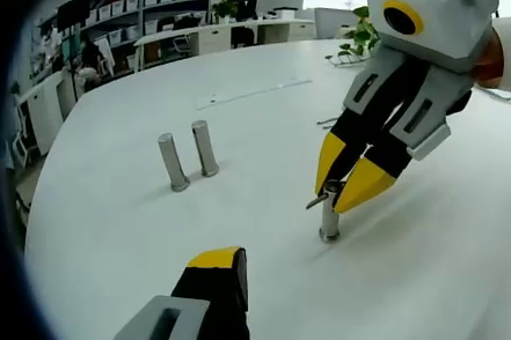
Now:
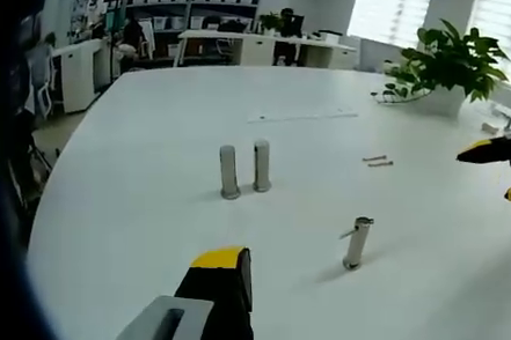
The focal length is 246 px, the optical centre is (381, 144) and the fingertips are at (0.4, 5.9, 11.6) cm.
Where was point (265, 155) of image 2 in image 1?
[206, 136]
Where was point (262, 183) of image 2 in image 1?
[209, 167]
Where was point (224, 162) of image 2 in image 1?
[165, 153]
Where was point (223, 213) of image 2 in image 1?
[176, 206]
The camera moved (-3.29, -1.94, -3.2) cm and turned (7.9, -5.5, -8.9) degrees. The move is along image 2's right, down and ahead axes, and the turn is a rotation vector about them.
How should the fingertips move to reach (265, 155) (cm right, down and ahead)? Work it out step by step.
In image 1: (206, 136)
Lens distortion: too large to triangulate
Estimated depth ≈ 27.4 cm
Right of the camera ≈ -14.0 cm
Down from the camera ≈ 1.3 cm
From the fingertips = (right, down, depth) - fingertips = (-14.0, 1.3, 27.4) - (0.4, 5.9, 11.6) = (-14.4, -4.6, 15.8) cm
Is that point where the fingertips would close? no
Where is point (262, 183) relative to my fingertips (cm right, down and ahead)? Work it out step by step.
In image 1: (209, 167)
Lens distortion: too large to triangulate
Estimated depth ≈ 28.6 cm
Right of the camera ≈ -15.3 cm
Down from the camera ≈ 4.9 cm
From the fingertips = (right, down, depth) - fingertips = (-15.3, 4.9, 28.6) - (0.4, 5.9, 11.6) = (-15.7, -1.0, 17.0) cm
Is that point where the fingertips would close? no
